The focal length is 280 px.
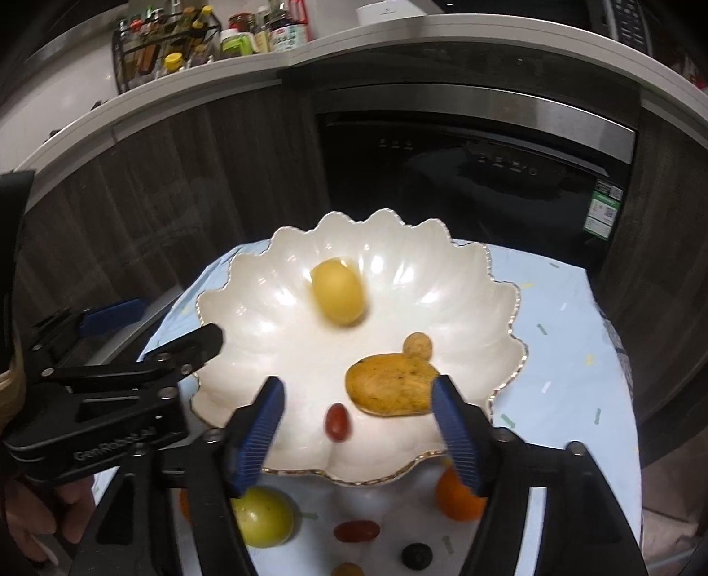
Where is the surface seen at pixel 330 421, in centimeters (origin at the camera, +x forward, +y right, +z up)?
(18.1, -1.7, -9.5)

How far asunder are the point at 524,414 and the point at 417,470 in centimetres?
10.0

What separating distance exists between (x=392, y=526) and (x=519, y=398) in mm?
145

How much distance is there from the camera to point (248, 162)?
495 millimetres

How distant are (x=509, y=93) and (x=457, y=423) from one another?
40.2 cm

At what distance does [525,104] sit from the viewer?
10.10 inches

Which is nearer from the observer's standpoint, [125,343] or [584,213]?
[584,213]

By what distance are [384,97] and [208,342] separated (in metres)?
0.46

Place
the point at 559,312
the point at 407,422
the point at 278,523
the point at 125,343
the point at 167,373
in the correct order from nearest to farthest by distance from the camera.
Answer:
the point at 167,373 < the point at 278,523 < the point at 407,422 < the point at 559,312 < the point at 125,343

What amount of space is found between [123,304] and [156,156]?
14.17 inches

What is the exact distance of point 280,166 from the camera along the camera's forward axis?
1.832ft

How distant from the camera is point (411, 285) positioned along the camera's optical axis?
29.2cm

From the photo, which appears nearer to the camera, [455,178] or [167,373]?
[167,373]

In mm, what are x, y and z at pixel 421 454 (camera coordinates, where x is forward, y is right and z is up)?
(128, 37, -91)

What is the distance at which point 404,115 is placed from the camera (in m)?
0.40

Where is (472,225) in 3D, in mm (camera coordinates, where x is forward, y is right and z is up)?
(446, 206, 112)

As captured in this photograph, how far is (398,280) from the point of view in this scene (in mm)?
300

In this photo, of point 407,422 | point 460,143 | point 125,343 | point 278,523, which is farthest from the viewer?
point 125,343

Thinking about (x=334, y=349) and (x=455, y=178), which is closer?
(x=334, y=349)

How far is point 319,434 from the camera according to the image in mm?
188

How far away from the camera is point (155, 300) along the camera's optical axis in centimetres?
44.4

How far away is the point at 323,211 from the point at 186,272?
366 mm

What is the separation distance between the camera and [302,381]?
23.1 centimetres
